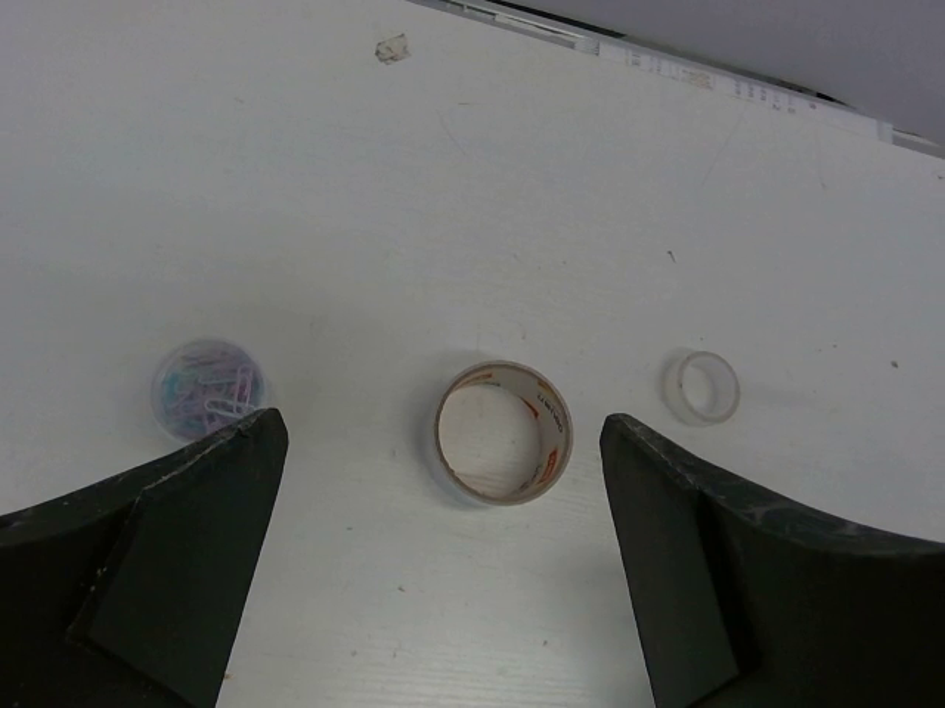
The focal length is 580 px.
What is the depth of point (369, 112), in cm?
42.5
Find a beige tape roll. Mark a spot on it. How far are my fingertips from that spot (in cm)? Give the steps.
Where the fingertips would meet: at (440, 424), depth ≈ 14.9 cm
Beige tape roll: at (523, 382), depth ≈ 36.6 cm
Ahead = object depth − fingertip depth = 36.6 − 14.9 = 21.7 cm
Right of the fingertips ≈ 4.4 cm
Down from the fingertips ≈ -0.2 cm
Total distance = √(ahead² + right² + down²) = √(21.7² + 4.4² + (-0.2)²) = 22.1 cm
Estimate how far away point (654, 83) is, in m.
0.487
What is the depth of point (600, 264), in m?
0.431
